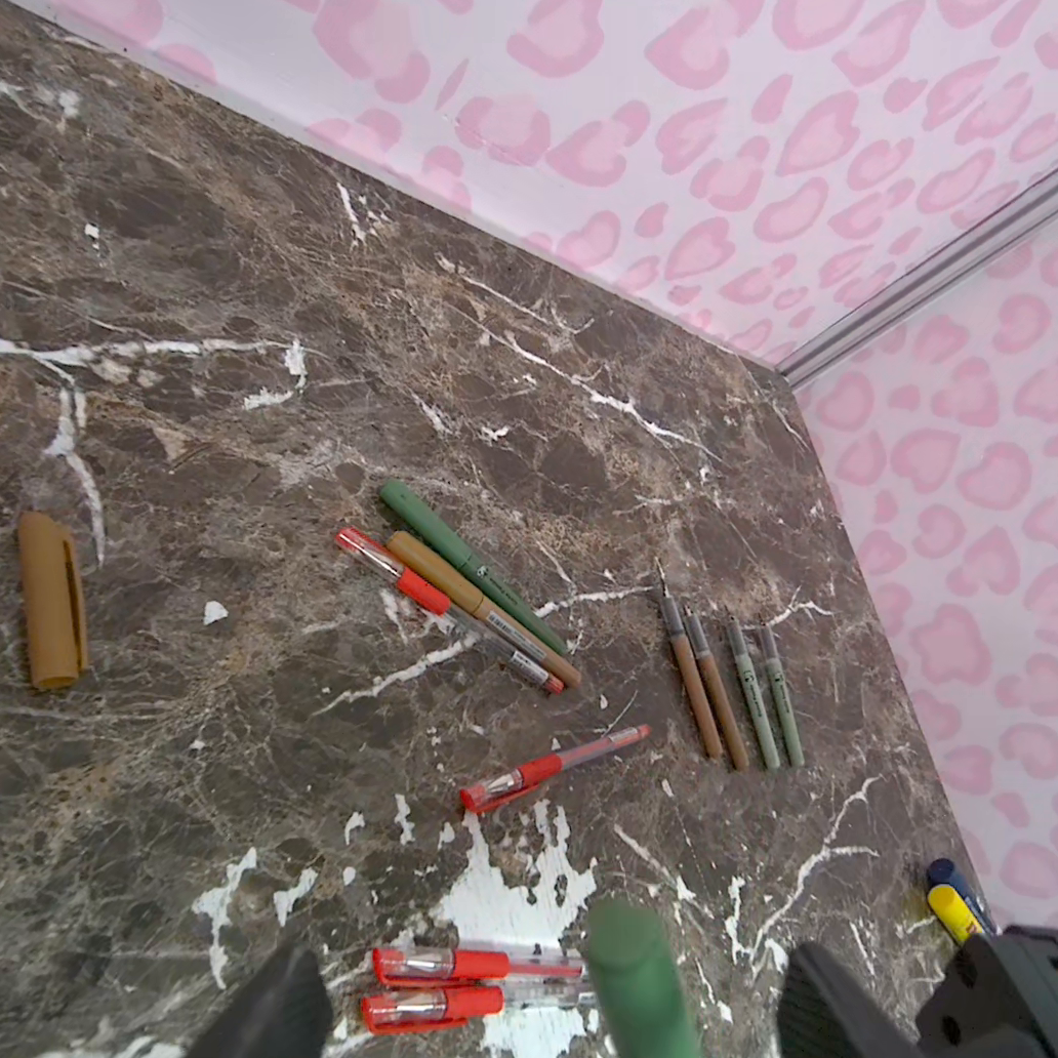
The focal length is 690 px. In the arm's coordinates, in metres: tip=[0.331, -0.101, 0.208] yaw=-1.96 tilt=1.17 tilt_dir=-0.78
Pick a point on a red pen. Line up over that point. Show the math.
Red pen: pixel (506, 786)
Where the gripper would land: (140, 1012)
Error right in the picture: about 0.141 m
Error up in the picture: about 0.094 m
Picture right, in the arm's axes = (cos(yaw), sin(yaw)) = (cos(-1.96), sin(-1.96)) = (-0.379, -0.925)
Picture up, in the arm's axes = (-sin(yaw), cos(yaw)) = (0.925, -0.379)
Move = error right * picture right + error up * picture up = 0.141 * (-0.379, -0.925) + 0.094 * (0.925, -0.379) = (0.034, -0.166) m
Target = tip + move = (0.331, -0.101) + (0.034, -0.166) = (0.365, -0.267) m
Length of the move = sqrt(0.034^2 + (-0.166)^2) = 0.169 m
Already lined up (within 0.02 m)? 0.169 >= 0.02, so no
